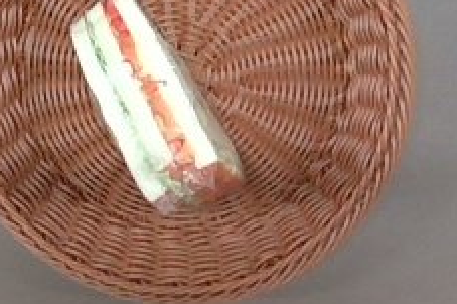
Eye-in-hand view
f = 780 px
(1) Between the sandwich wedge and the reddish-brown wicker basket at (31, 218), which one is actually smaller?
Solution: the sandwich wedge
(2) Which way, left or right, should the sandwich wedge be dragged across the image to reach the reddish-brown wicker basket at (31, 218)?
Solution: left
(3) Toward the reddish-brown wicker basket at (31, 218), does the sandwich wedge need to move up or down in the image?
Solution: down
